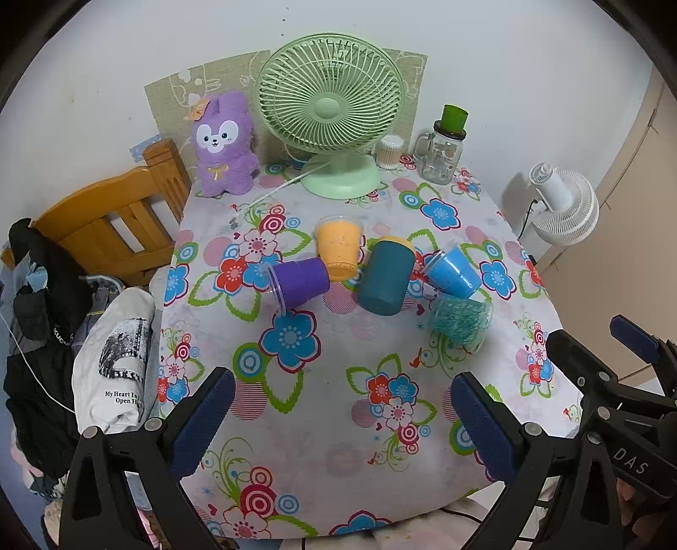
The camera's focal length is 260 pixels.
Query: From where this photo was taken, how far away is the dark teal cup located at (x=387, y=275), in centimetres? Roughly is fine.
Result: 35 cm
Query: Estimate the camera's range to the swab box located at (x=389, y=152). Give it in centimetres. Roughly is fine.
Result: 52 cm
Query: between the purple plush located at (x=224, y=146) and the green fan located at (x=334, y=114) which is further from camera
Result: the purple plush
Query: From the viewpoint of this shot, is the light blue cup located at (x=452, y=273) under 50 cm away? Write 1 for yes and 0 for no.
Result: 1
Query: Which one's nearer, the orange cup located at (x=339, y=248) or the flowered tablecloth located at (x=321, y=402)?
Result: the flowered tablecloth
